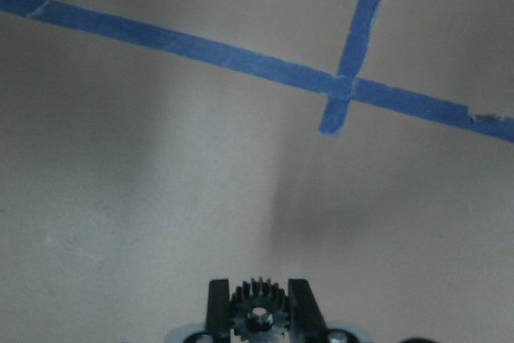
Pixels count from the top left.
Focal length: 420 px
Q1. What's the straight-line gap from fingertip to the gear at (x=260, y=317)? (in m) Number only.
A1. 0.01

